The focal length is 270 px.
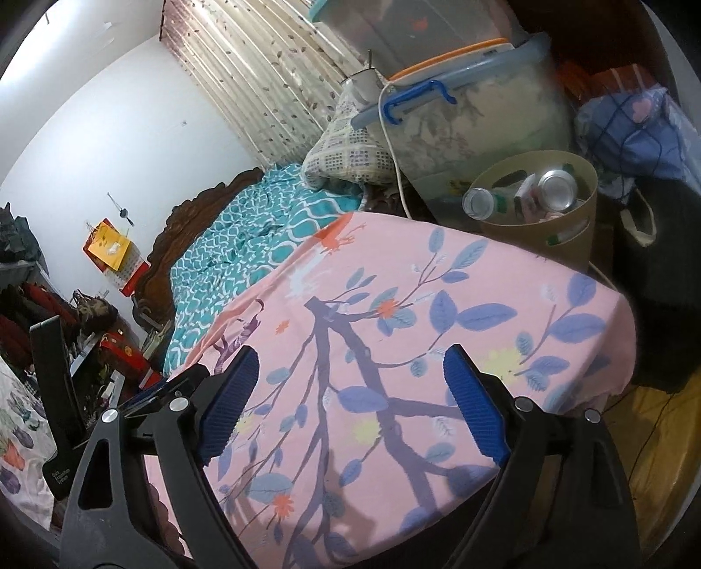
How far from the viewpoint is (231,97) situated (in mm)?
1757

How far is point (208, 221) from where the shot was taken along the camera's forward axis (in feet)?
6.821

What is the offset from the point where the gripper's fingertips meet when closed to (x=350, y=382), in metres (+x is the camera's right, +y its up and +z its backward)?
(-0.001, -0.062, -0.122)

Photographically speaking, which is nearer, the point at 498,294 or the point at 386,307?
the point at 498,294

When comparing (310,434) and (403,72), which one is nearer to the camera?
(310,434)

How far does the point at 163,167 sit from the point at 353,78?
7.430ft

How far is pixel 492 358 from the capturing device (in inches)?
7.07

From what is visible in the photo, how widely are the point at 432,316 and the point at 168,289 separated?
2.338 m

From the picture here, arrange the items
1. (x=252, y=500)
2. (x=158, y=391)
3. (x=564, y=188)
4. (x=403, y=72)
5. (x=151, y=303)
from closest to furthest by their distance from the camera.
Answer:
(x=158, y=391), (x=252, y=500), (x=564, y=188), (x=403, y=72), (x=151, y=303)

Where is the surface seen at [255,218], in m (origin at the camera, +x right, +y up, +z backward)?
(-0.657, 0.436, -1.750)

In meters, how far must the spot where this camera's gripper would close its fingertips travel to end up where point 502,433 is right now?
0.081

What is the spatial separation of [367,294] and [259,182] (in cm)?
235.4

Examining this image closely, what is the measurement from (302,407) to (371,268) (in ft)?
0.714

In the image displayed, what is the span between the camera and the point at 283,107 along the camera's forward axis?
4.996 ft

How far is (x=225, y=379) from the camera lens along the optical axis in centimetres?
8.4

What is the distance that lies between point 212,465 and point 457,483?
302mm

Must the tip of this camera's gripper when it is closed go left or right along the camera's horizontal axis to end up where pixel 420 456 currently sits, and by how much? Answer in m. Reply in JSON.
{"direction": "right", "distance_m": 0.048}

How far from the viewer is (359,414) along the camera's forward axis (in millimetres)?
217

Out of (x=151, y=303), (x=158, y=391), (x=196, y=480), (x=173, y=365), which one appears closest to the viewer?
(x=196, y=480)

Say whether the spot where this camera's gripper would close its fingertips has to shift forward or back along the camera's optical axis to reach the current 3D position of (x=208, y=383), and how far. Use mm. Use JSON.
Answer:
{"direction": "back", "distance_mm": 46}

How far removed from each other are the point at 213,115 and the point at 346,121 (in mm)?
2166

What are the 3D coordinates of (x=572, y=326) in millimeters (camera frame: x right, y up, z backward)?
(162, -32, -146)

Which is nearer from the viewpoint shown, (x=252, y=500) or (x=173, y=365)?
(x=252, y=500)

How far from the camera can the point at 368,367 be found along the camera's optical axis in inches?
9.96

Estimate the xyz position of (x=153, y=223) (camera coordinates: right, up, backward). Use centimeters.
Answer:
(-172.7, 50.9, -187.4)

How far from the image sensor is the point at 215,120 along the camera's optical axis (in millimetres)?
2022

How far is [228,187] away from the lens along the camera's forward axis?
2183 mm
